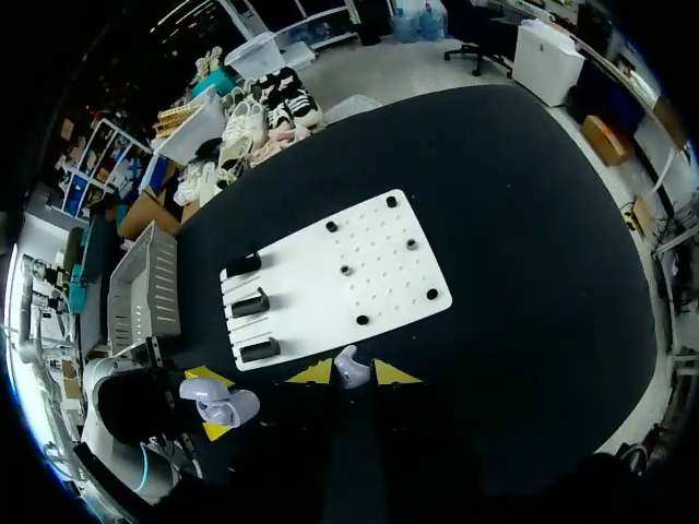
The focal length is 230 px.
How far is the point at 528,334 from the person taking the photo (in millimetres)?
206

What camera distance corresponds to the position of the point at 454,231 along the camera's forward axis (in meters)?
0.25

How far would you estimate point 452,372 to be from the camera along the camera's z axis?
0.728 feet

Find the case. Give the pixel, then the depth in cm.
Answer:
(232, 405), 12.0 cm

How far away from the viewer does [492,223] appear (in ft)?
0.80

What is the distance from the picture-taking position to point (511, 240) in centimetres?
23.2

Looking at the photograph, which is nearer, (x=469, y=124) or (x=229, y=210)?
(x=469, y=124)

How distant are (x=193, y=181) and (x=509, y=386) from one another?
114.5 centimetres

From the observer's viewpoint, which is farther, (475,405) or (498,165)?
(498,165)

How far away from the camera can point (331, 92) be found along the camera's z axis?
1.49 meters

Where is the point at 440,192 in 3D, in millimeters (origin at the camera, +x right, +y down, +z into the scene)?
(111, -105, 269)

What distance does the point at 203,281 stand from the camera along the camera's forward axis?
13.65 inches

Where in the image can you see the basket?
(147, 290)

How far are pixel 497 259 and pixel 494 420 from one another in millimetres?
195

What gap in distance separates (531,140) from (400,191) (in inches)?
10.31

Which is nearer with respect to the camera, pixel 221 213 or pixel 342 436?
pixel 342 436

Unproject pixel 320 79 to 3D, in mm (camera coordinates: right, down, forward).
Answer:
(-324, -1875, 1606)

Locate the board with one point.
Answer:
[360, 272]

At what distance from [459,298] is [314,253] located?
0.18 m

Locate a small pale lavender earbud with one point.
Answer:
(346,368)

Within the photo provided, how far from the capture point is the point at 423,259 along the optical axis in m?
0.25
